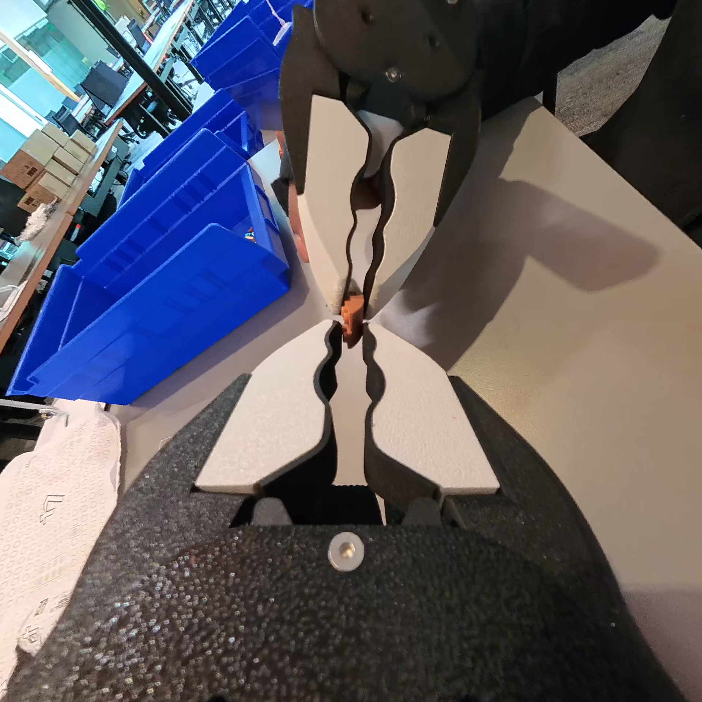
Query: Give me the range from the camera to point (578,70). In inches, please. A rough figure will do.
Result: Roughly 50 in
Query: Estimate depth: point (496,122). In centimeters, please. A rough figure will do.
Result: Roughly 27 cm
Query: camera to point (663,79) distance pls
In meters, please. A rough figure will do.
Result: Roughly 0.19 m
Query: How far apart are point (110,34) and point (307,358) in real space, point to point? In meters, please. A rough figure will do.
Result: Roughly 1.55 m
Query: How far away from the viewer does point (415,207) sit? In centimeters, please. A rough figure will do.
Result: Roughly 14 cm
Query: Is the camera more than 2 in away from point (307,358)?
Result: Yes
